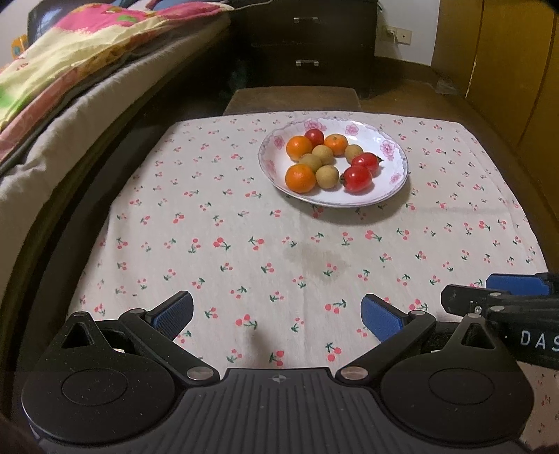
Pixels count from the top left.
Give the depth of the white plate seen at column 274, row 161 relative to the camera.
32.5 centimetres.
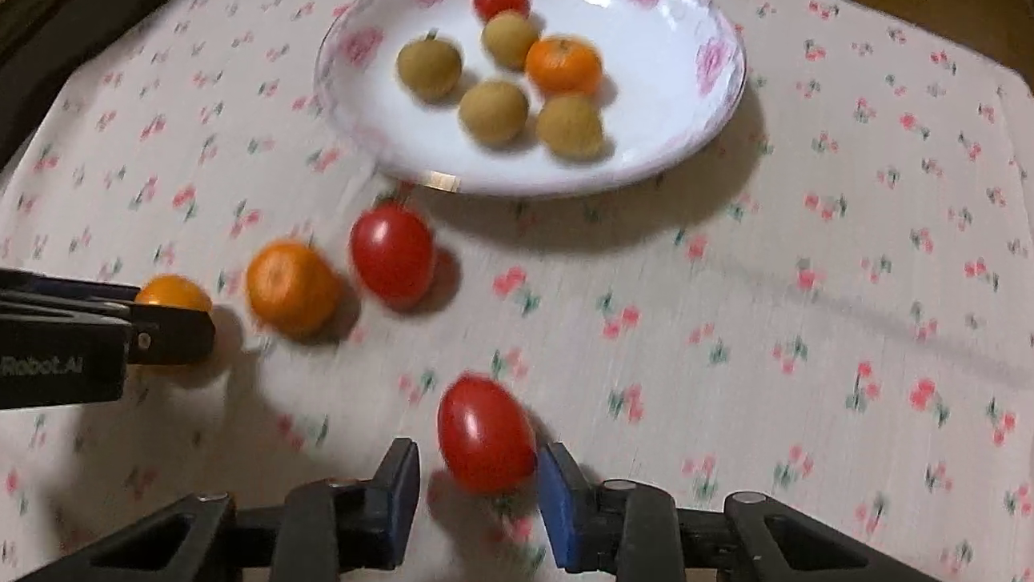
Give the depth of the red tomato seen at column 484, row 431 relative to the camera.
14.5 centimetres.
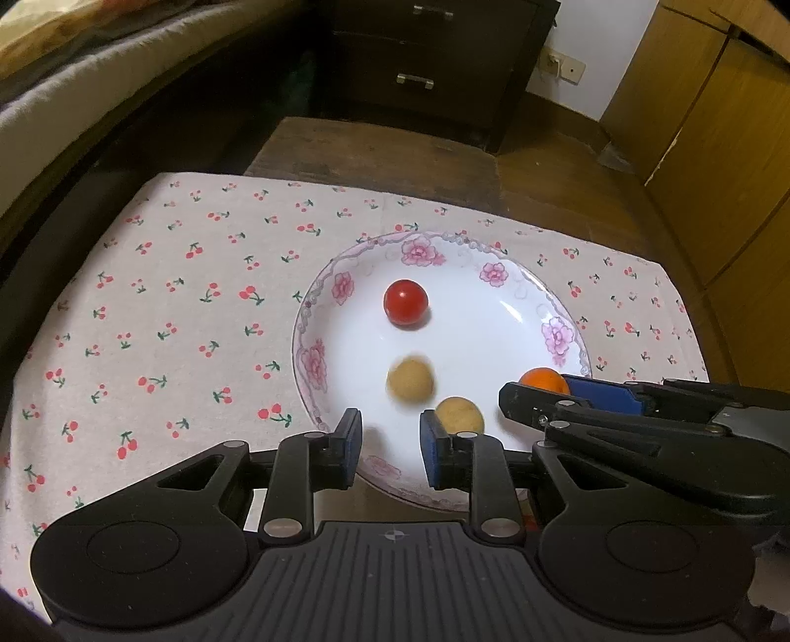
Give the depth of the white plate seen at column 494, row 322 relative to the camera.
25.8 centimetres.
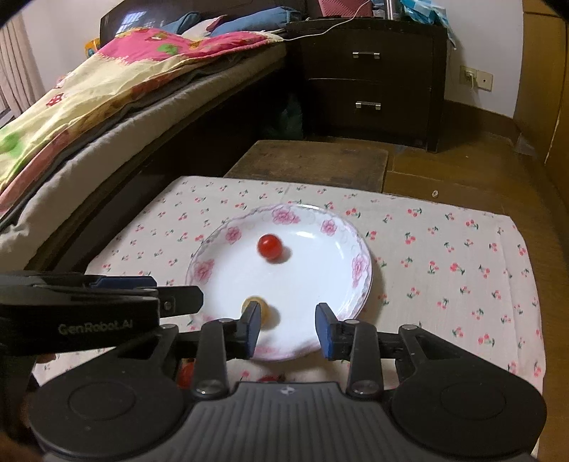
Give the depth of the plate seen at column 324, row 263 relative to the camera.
28.0 centimetres.
